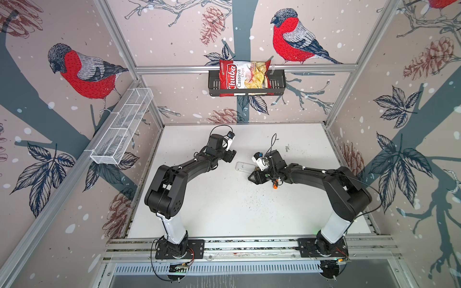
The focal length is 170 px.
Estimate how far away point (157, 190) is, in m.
0.496
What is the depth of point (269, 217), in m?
0.836
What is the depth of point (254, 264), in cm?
71.3
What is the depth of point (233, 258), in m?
0.728
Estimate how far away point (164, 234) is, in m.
0.614
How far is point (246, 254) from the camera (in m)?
0.738
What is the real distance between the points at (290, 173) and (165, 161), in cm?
74.8
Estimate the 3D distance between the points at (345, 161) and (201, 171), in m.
0.923
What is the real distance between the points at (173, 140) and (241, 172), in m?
0.508
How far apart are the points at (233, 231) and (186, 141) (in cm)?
62.6
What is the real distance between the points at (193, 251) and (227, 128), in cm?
54.0
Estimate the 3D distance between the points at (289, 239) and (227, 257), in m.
0.280
